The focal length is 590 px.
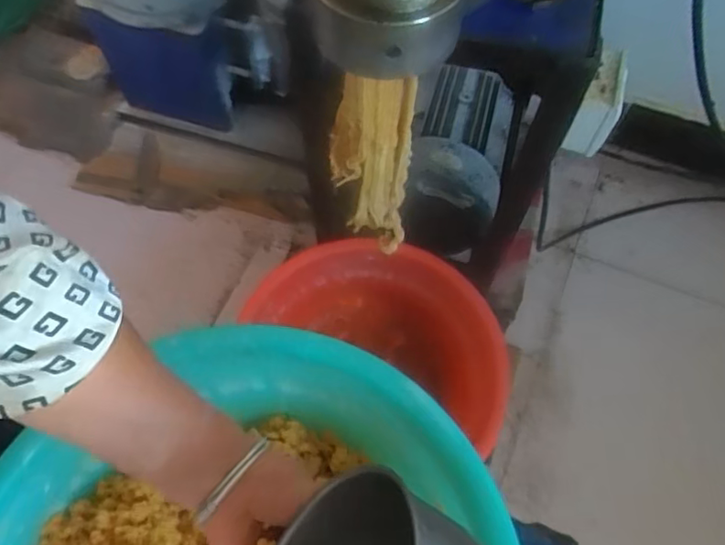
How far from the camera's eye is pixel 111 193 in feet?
4.374

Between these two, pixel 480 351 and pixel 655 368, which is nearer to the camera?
pixel 480 351

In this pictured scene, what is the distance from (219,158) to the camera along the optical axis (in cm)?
139.0

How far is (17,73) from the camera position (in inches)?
59.41

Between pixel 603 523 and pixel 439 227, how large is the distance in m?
0.632

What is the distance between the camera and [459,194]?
97.3cm

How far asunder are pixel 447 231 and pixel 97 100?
969mm

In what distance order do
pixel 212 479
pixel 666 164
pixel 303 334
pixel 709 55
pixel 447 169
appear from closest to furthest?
pixel 212 479 → pixel 303 334 → pixel 447 169 → pixel 709 55 → pixel 666 164

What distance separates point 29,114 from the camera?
1.456 meters

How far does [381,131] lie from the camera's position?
50.0cm

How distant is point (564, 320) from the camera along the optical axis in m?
1.251

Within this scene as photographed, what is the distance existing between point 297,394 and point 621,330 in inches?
35.79

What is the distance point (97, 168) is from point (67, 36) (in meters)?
0.432

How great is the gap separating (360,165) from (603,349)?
90.0 cm

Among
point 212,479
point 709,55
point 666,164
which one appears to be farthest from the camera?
point 666,164

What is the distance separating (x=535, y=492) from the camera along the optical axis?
1.084 m

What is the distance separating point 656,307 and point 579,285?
0.162 meters

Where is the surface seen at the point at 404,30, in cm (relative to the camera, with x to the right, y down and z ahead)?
(2.6, -15.1, 36.8)

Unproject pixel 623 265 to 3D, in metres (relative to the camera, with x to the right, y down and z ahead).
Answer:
(0.565, -0.016, 1.288)

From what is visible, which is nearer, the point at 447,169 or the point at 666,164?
the point at 447,169

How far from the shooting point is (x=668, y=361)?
1.222m

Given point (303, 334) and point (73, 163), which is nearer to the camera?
point (303, 334)

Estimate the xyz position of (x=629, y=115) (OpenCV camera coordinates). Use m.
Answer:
(0.587, -0.345, 1.306)
